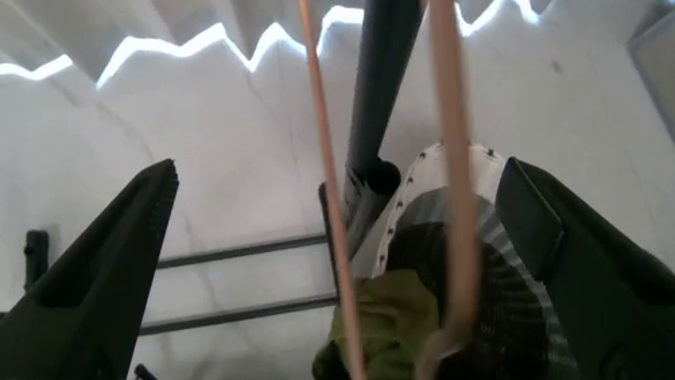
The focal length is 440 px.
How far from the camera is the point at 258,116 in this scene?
1.109 m

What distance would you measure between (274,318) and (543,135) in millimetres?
811

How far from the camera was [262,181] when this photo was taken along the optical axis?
106.9 cm

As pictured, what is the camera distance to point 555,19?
1209 mm

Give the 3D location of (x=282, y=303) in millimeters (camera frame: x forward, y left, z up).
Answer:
(997, 129, -262)

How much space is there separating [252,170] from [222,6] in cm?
39.3

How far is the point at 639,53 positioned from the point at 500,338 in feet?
2.852

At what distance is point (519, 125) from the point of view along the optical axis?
113.6cm

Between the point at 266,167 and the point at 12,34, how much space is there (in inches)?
26.84

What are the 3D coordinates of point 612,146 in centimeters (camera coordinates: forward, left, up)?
(113.6, -69.4, 11.2)

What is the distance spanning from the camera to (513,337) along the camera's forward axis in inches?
34.27

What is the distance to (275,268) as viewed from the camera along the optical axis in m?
1.020

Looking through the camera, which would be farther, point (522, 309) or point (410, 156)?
point (410, 156)

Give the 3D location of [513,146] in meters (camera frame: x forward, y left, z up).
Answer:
(1.122, -0.444, 0.112)

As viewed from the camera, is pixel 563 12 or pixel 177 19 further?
pixel 563 12

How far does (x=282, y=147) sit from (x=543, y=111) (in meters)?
0.681

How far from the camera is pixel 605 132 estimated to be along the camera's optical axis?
1.144m

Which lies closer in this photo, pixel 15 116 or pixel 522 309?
pixel 522 309

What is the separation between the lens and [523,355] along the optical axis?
2.794 feet

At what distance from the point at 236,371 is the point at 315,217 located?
0.395 m

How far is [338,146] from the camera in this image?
1098mm
